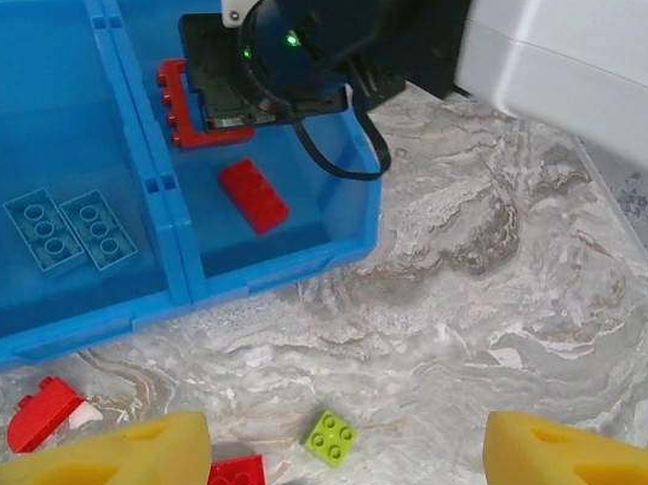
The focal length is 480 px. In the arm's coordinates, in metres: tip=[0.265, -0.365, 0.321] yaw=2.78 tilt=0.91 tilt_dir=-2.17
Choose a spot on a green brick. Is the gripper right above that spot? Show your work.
Green brick: pixel (330, 437)
Where the gripper would land: (234, 464)
Offset right in the image ≈ 0.071 m
Offset up in the image ≈ 0.021 m
Image right, in the arm's axes = (cos(yaw), sin(yaw)) = (cos(2.78), sin(2.78)) = (-0.935, 0.354)
Image up, in the arm's axes = (-sin(yaw), cos(yaw)) = (-0.354, -0.935)
Move = offset right * image right + offset up * image up = 0.071 * (-0.935, 0.354) + 0.021 * (-0.354, -0.935) = (-0.074, 0.005) m
Target = tip + move = (0.265, -0.365) + (-0.074, 0.005) = (0.191, -0.360) m
Distance to move = sqrt((-0.074)^2 + 0.005^2) = 0.074 m
Lined up (within 0.02 m)? 0.074 >= 0.02, so no
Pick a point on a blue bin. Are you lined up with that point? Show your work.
Blue bin: pixel (275, 263)
Where the gripper would land: (234, 464)
Offset right in the image ≈ 0.016 m
Offset up in the image ≈ 0.142 m
Image right, in the arm's axes = (cos(yaw), sin(yaw)) = (cos(2.78), sin(2.78)) = (-0.935, 0.354)
Image up, in the arm's axes = (-sin(yaw), cos(yaw)) = (-0.354, -0.935)
Move = offset right * image right + offset up * image up = 0.016 * (-0.935, 0.354) + 0.142 * (-0.354, -0.935) = (-0.065, -0.127) m
Target = tip + move = (0.265, -0.365) + (-0.065, -0.127) = (0.200, -0.492) m
Distance to move = sqrt((-0.065)^2 + (-0.127)^2) = 0.143 m
Lined up (within 0.02 m)? 0.143 >= 0.02, so no
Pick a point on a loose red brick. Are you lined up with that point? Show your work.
Loose red brick: pixel (252, 195)
Where the gripper would land: (234, 464)
Offset right in the image ≈ -0.004 m
Offset up in the image ≈ 0.217 m
Image right, in the arm's axes = (cos(yaw), sin(yaw)) = (cos(2.78), sin(2.78)) = (-0.935, 0.354)
Image up, in the arm's axes = (-sin(yaw), cos(yaw)) = (-0.354, -0.935)
Move = offset right * image right + offset up * image up = -0.004 * (-0.935, 0.354) + 0.217 * (-0.354, -0.935) = (-0.073, -0.204) m
Target = tip + move = (0.265, -0.365) + (-0.073, -0.204) = (0.192, -0.569) m
Distance to move = sqrt((-0.073)^2 + (-0.204)^2) = 0.217 m
Lined up (within 0.02 m)? 0.217 >= 0.02, so no
